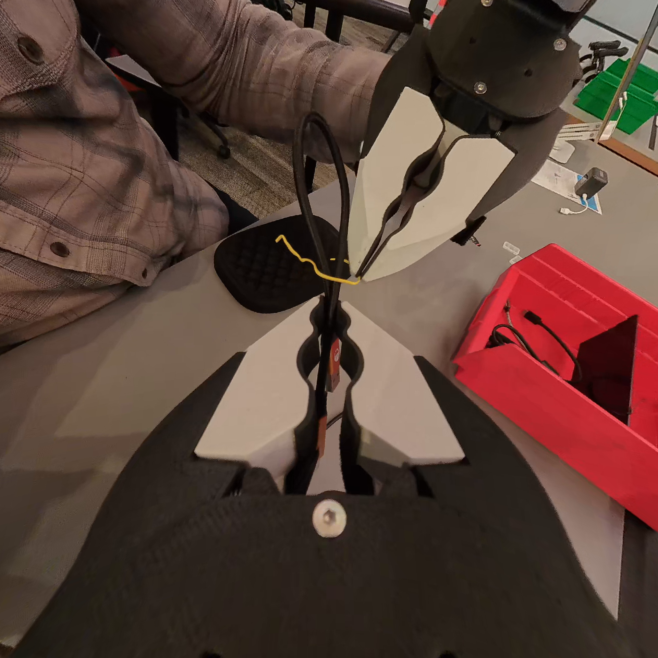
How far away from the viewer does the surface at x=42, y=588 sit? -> Estimated at 0.186 m.
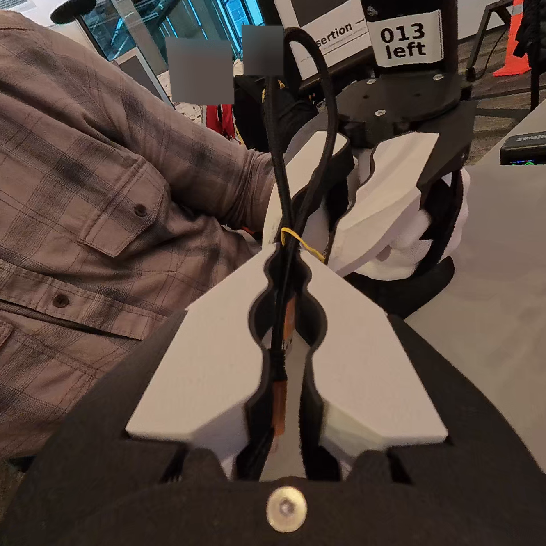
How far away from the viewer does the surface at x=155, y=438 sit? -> Estimated at 0.063 m.
